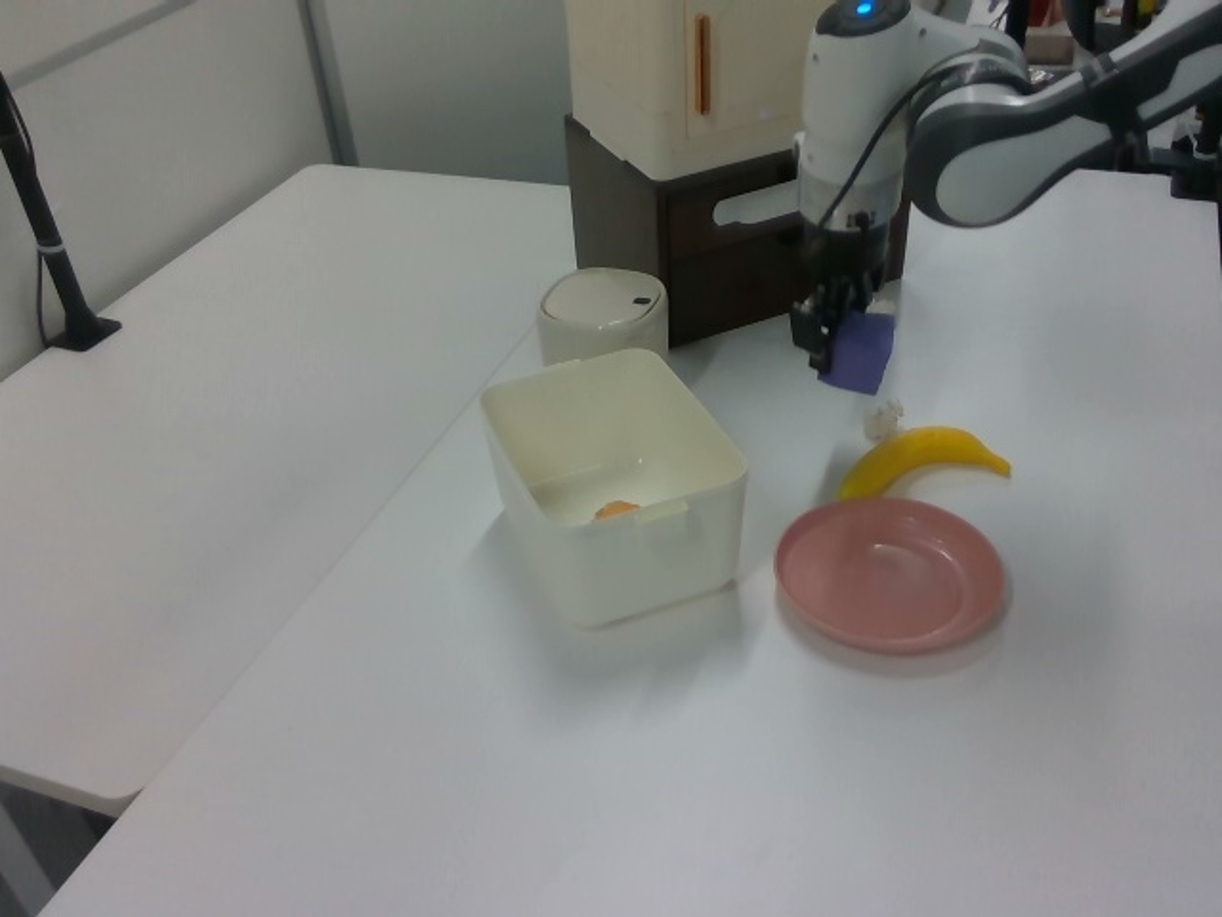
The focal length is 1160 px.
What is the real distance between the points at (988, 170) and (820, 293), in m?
0.241
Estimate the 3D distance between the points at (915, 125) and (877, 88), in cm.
4.1
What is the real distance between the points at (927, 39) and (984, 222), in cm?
14.8
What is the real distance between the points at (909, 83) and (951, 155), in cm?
10.1
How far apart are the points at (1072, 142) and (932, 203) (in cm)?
10.3
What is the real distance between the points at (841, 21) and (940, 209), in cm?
16.3
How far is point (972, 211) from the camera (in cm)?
86.0
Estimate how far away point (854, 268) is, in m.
1.029
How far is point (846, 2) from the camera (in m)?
0.903
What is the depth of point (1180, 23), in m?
0.782
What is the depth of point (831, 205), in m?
0.979
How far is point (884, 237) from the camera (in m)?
1.027
